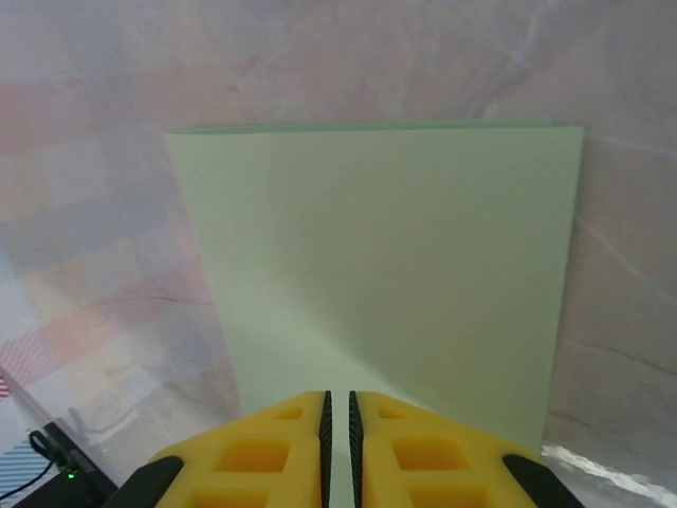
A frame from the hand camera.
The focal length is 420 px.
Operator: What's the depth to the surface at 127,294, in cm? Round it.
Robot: 18
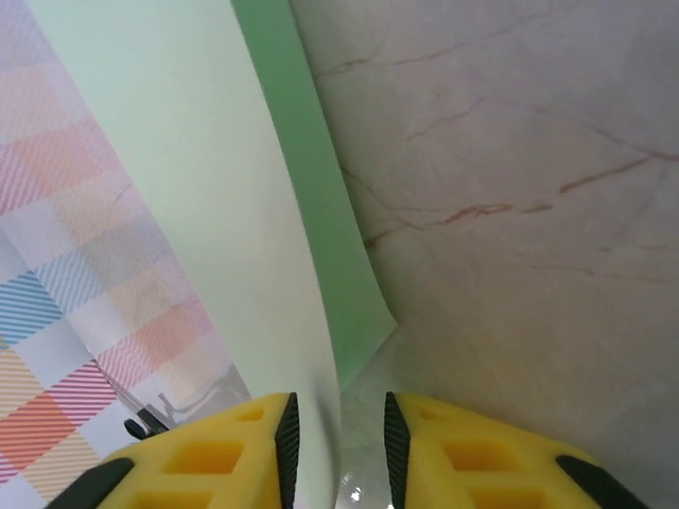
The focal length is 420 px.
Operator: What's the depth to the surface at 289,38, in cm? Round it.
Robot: 6
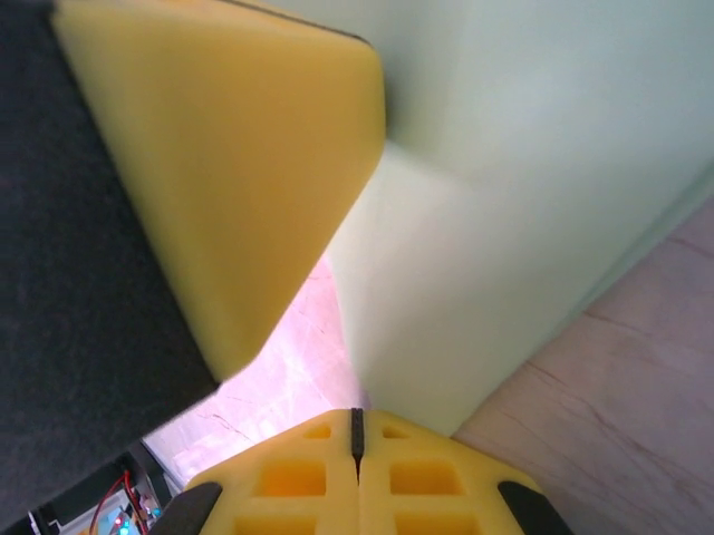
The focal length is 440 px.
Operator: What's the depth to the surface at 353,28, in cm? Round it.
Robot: 6
